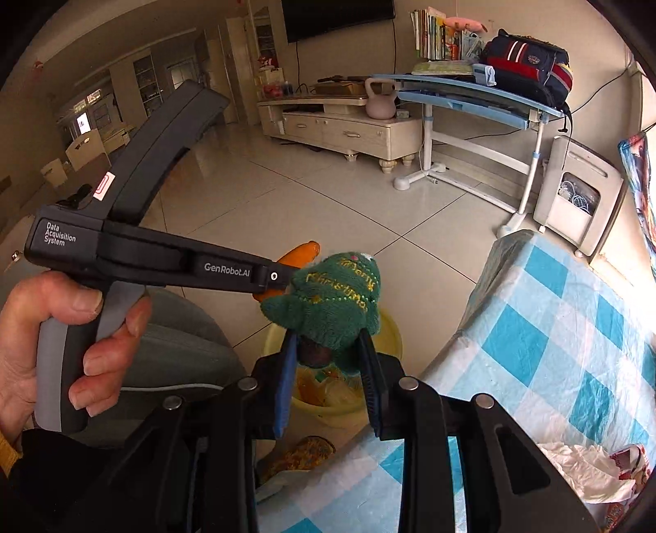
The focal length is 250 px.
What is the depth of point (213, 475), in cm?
4.0
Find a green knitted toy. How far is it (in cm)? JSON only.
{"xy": [331, 300], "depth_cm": 11.3}
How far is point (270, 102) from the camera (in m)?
1.80
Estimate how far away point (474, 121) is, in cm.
99.7
